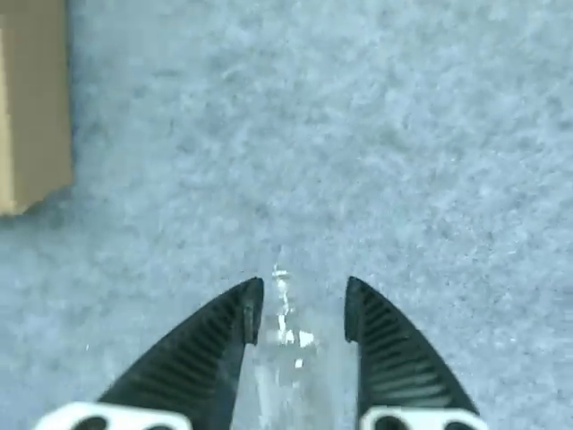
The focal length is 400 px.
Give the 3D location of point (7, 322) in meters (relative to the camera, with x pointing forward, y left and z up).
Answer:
(0.195, 0.140, -0.051)

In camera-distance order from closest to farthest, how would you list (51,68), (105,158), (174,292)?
(51,68)
(105,158)
(174,292)

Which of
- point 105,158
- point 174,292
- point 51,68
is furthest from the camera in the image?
point 174,292

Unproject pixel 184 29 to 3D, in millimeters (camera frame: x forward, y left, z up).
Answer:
(148, 41, 68)

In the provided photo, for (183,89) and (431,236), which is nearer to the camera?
(183,89)

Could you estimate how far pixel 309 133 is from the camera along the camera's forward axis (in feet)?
0.530

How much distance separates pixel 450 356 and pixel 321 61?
6.05 inches

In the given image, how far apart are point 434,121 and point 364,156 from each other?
0.030 meters

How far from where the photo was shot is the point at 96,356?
0.202 metres

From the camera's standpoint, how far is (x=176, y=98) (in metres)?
0.157

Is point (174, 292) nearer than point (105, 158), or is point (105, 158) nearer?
point (105, 158)

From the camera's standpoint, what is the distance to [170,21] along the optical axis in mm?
147

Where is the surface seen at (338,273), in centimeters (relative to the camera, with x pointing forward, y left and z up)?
(18.5, -1.9, -2.7)

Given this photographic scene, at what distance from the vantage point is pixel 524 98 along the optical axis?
0.157 meters

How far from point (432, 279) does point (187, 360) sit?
129 millimetres

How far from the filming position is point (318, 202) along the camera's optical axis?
17.2 cm

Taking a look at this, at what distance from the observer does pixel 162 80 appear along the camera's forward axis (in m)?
0.154

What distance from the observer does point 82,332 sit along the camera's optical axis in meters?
0.197

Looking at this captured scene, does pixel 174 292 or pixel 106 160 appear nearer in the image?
pixel 106 160

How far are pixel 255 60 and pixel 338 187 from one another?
6.0 centimetres

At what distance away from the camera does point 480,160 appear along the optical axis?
0.166m

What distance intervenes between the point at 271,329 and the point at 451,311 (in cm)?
8.7

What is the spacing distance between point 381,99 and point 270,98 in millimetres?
43
